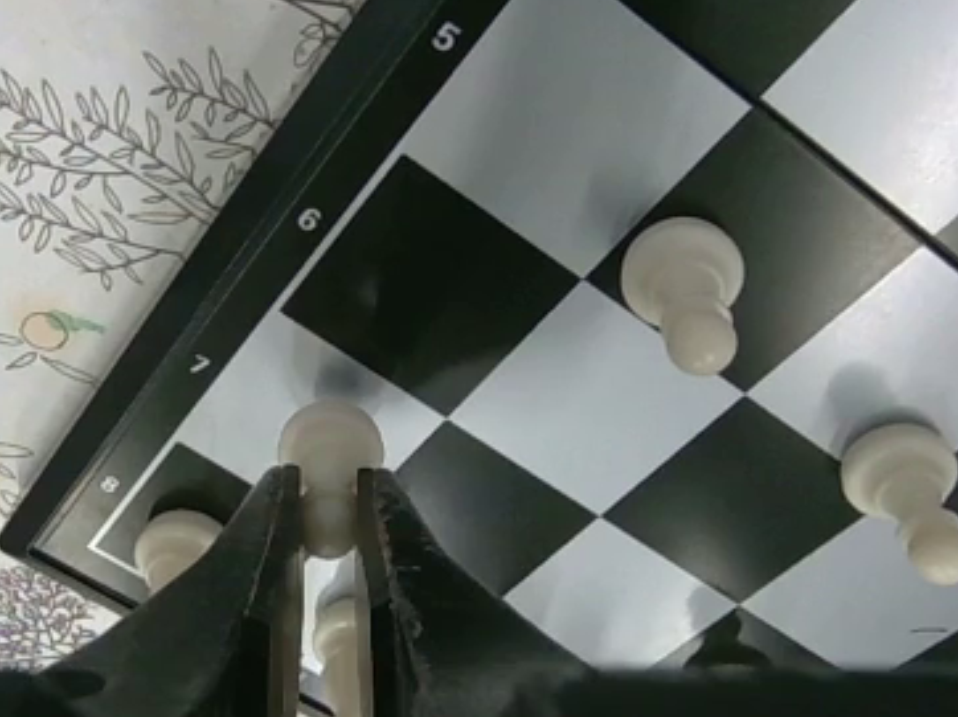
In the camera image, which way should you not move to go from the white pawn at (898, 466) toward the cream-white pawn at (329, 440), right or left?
right
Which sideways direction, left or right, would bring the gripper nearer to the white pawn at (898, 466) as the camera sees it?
right
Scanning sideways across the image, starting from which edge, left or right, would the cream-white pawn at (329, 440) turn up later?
right
